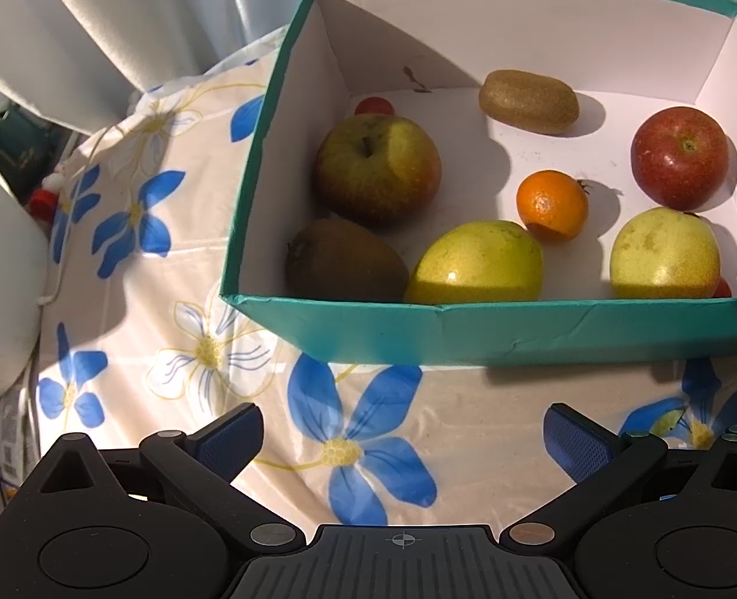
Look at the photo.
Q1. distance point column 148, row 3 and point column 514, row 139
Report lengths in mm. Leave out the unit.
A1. 340

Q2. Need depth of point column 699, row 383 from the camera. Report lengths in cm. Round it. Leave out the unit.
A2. 19

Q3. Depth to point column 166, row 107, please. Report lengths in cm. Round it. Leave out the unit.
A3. 36

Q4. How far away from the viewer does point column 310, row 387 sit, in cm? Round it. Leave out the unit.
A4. 24

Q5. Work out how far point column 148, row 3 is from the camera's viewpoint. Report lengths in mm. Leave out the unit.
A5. 293

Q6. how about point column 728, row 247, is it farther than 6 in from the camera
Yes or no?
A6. Yes.

